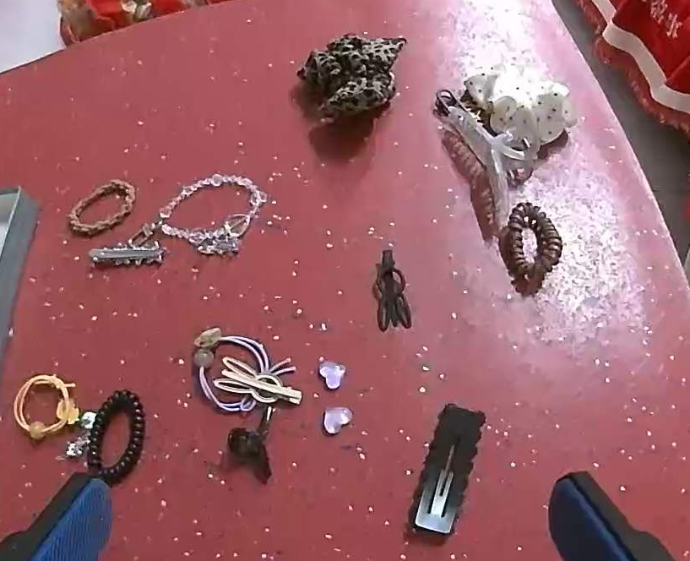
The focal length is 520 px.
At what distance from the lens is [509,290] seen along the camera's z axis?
349 mm

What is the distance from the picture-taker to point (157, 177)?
0.416 metres

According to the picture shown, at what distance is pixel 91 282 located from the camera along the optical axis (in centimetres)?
37.8

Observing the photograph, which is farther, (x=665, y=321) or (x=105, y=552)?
(x=665, y=321)

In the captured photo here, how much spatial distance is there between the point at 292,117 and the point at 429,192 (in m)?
0.138

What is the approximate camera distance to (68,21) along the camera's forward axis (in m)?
0.795

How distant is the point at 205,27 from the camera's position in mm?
503

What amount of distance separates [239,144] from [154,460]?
26.1 cm

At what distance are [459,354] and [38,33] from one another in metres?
1.921

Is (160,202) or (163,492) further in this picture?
(160,202)

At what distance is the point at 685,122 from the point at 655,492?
0.917 m

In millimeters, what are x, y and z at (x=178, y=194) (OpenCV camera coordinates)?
(-135, -72, 406)

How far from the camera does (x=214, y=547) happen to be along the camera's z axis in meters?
0.289

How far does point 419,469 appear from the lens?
0.303 meters

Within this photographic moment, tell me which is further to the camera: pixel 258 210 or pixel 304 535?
pixel 258 210

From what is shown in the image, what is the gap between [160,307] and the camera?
363mm

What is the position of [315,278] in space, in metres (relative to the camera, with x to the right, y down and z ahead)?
(-0.021, -0.002, 0.364)
